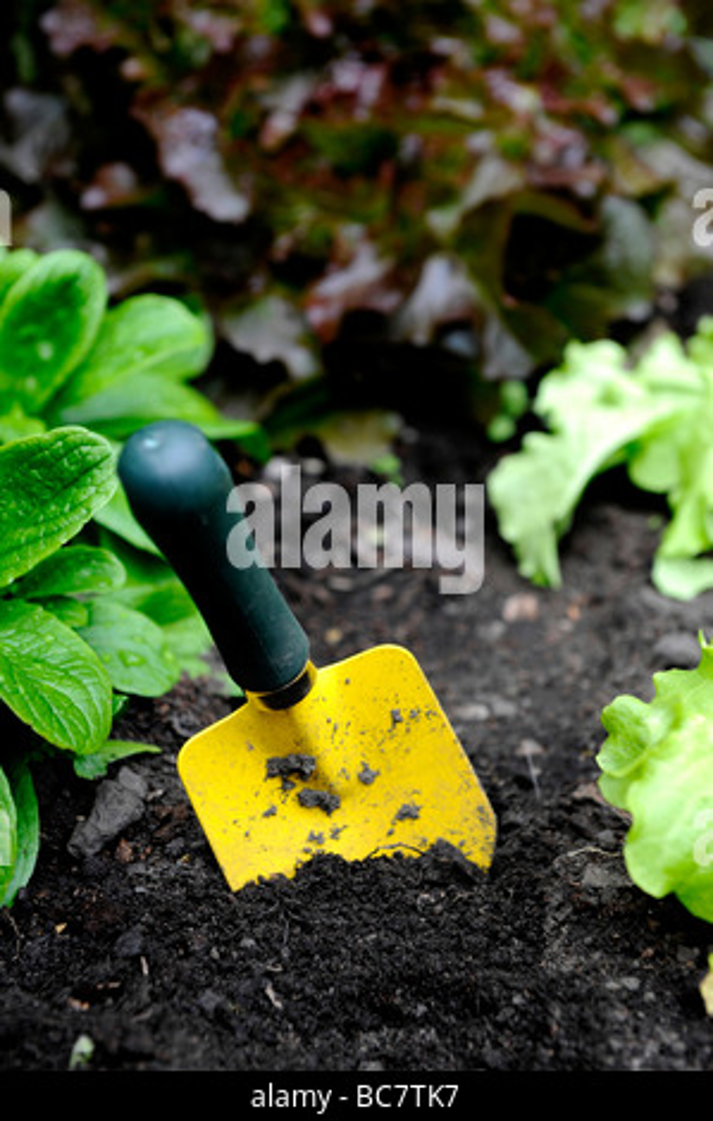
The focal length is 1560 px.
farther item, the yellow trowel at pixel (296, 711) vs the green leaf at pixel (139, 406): green leaf
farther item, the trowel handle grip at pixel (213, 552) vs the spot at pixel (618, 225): spot at pixel (618, 225)
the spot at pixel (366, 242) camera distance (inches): 34.5
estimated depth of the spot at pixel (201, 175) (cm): 84.7
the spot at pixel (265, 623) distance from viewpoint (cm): 56.1
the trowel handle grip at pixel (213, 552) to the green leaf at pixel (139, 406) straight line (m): 0.233
